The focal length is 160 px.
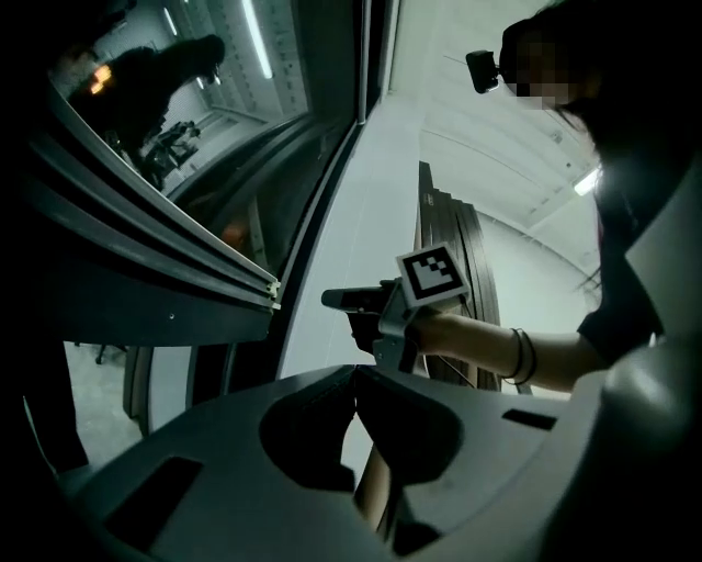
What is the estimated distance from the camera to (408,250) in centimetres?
41.9

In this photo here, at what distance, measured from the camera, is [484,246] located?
64.9 cm

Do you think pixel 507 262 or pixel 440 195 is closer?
pixel 440 195

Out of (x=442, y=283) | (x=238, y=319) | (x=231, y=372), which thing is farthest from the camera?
(x=231, y=372)

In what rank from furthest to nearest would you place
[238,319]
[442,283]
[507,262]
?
[507,262] > [238,319] > [442,283]

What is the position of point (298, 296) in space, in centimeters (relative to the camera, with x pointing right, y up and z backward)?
(-12.2, -3.3, -36.3)

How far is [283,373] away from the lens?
0.323 metres

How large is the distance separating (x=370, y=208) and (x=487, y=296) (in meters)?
0.597

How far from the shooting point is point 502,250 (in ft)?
5.565

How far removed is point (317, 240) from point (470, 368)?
0.677 meters

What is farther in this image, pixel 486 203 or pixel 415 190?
pixel 486 203

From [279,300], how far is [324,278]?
114 mm

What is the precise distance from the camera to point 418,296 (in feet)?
0.537

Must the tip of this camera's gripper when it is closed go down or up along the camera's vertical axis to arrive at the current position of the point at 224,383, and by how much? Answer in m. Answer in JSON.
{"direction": "down", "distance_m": 0.185}

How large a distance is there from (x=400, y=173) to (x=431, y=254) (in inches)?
18.74

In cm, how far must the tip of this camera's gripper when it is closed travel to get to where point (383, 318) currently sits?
7.2

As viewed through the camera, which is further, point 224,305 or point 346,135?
point 346,135

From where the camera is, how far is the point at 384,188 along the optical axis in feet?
1.559

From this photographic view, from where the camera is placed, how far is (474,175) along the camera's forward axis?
1.440 meters

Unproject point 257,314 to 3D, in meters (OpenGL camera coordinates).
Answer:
(-0.177, -0.060, -0.280)

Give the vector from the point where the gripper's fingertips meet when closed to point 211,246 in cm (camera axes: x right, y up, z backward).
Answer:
(-16.4, 9.3, -3.9)

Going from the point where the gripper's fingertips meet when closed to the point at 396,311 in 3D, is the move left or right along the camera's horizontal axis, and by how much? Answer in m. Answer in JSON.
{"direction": "right", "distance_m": 0.039}

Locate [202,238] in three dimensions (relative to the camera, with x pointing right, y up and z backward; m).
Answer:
(-0.156, 0.045, -0.134)

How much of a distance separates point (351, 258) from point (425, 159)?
1877 mm

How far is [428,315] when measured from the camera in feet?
0.576

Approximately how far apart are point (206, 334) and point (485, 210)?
2.799 meters

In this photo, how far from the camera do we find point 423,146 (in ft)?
4.458
